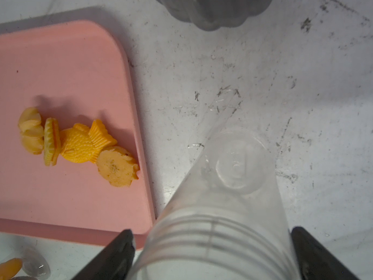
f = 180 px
### What's the as-the-crow-flies distance from the point at (37, 71) to the point at (37, 115), in centimetres? Format: JSON
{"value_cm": 4}

### How far does the point at (326, 163) lie from the point of view of this shot, in centimetres? Format: JSON
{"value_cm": 14}

### distance camera the point at (44, 81)
Report lengths in centimetres. Format: JSON
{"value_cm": 20}

### what is distance of the point at (204, 78) to the camera
Report lengths in centimetres. Format: JSON
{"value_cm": 15}

